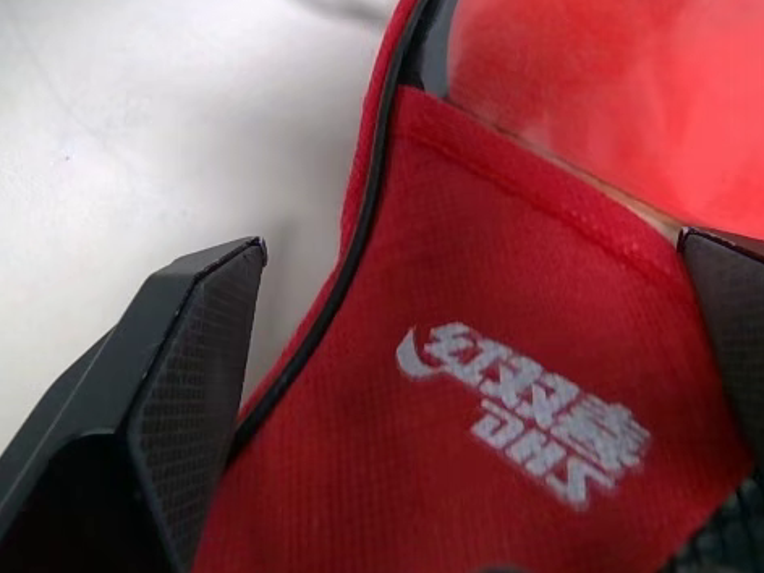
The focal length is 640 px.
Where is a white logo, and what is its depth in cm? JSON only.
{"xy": [575, 442], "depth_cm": 8.5}
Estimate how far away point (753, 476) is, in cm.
8.3
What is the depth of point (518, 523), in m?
0.08
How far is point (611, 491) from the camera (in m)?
0.08
